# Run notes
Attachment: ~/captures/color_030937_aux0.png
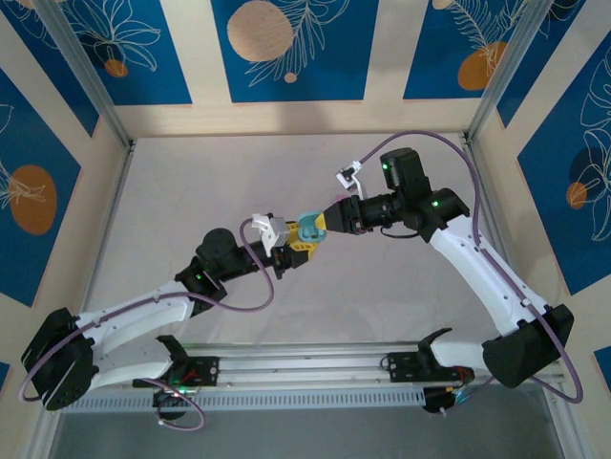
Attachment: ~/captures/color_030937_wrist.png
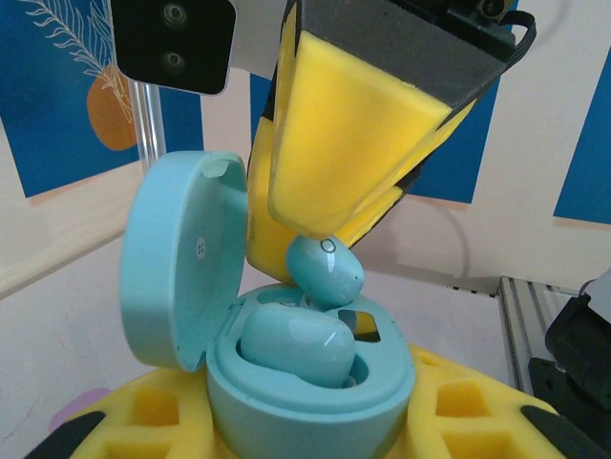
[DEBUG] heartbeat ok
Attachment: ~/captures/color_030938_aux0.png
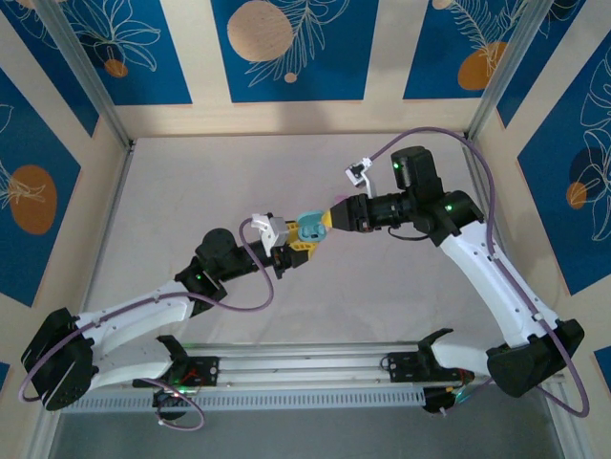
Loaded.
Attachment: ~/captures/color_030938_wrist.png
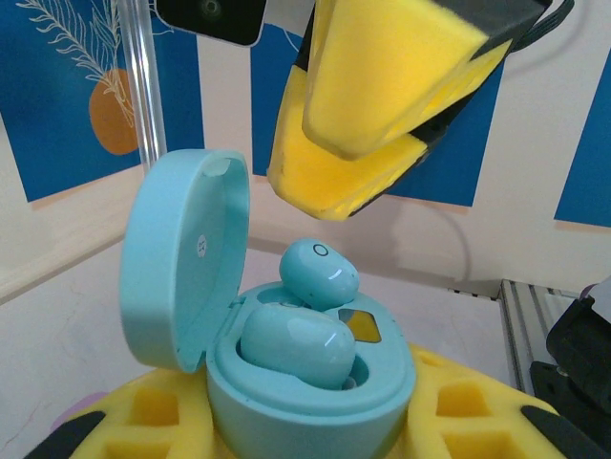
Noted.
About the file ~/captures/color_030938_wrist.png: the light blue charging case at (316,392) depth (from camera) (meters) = 0.065
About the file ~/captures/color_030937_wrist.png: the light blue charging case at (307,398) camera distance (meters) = 0.056
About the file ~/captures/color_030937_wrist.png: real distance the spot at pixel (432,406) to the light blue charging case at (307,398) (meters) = 0.022
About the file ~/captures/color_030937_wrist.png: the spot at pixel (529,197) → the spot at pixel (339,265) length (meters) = 0.629
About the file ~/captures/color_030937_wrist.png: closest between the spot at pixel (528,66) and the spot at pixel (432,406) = spot at pixel (432,406)
